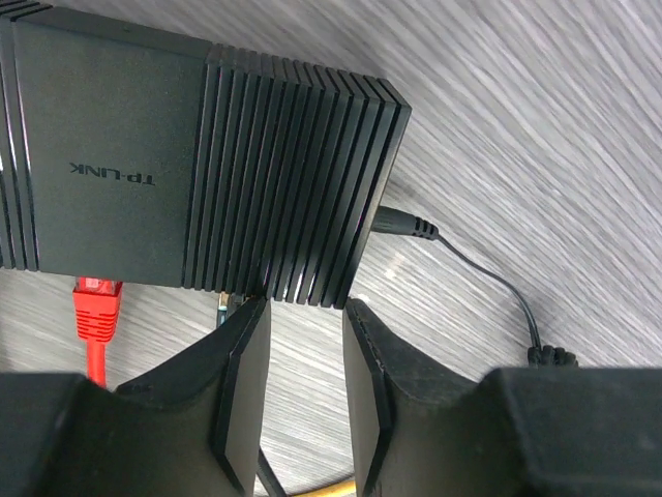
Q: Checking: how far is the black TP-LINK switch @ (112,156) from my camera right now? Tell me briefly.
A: Close to 107 millimetres.
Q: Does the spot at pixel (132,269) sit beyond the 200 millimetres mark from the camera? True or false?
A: False.
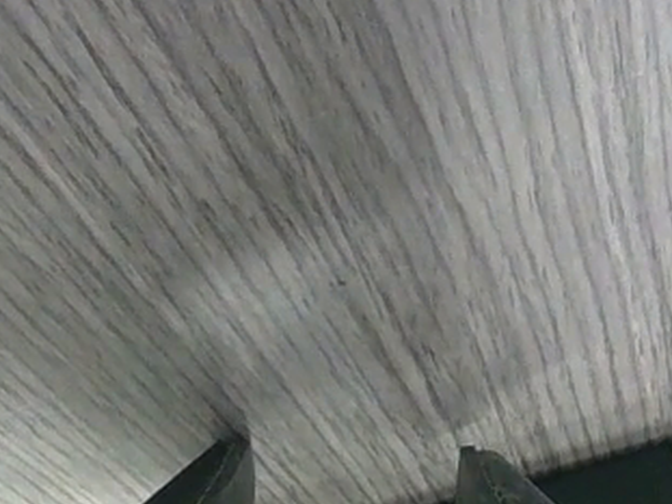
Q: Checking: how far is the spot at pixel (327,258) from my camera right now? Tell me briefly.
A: Close to 125 millimetres.
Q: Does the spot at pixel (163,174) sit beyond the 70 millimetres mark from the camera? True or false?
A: True.
